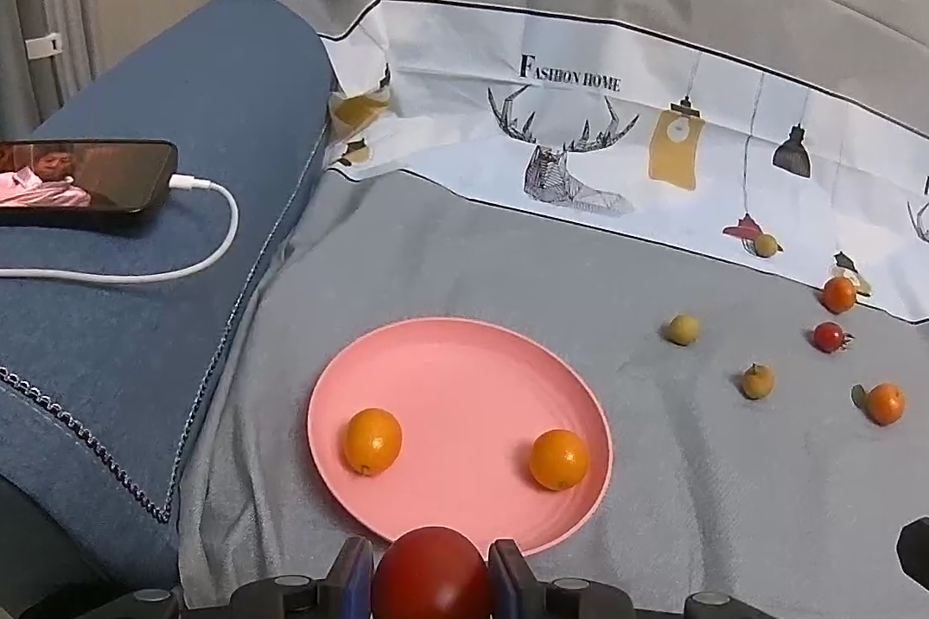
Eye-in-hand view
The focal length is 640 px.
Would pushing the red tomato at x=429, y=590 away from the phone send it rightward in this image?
Yes

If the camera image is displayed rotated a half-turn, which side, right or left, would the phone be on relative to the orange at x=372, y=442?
Right

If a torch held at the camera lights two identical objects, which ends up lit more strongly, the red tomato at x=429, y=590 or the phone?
The red tomato

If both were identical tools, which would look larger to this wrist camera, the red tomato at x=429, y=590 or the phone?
The red tomato

